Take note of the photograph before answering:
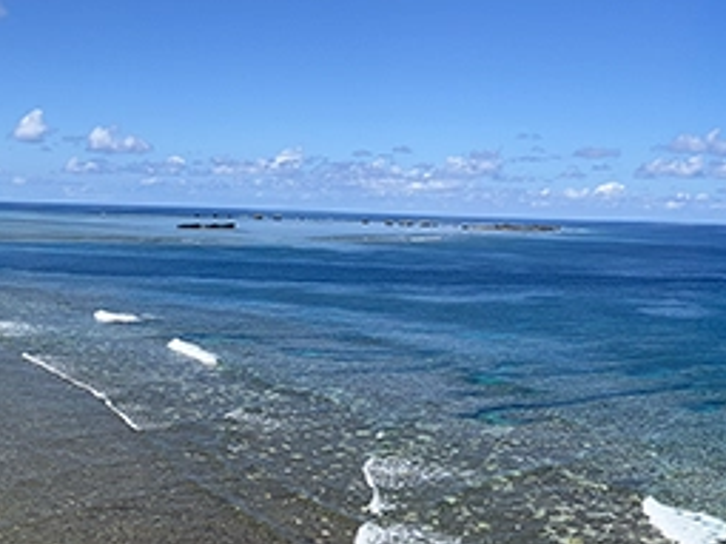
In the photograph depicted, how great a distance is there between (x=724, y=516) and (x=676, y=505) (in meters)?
1.11

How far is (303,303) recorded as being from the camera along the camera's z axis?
7438 centimetres

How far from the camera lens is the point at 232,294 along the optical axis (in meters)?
79.2

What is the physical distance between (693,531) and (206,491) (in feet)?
31.9

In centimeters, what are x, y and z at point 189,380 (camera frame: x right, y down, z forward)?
(-541, 340, 4145)

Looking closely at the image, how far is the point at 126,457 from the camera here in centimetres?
2977

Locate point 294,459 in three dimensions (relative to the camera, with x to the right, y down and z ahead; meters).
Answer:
(-1.52, 4.31, 30.20)

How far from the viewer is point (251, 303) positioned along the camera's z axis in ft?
239

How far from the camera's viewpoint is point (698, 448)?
111 ft

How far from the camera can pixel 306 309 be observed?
70.4 metres

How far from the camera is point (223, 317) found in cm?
6352

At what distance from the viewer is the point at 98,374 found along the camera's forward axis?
4196 centimetres

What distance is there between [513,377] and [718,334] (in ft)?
80.1

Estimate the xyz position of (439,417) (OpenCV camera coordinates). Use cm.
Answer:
(221, 406, 3679)

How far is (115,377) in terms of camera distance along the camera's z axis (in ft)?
136

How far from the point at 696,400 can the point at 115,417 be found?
18873 millimetres
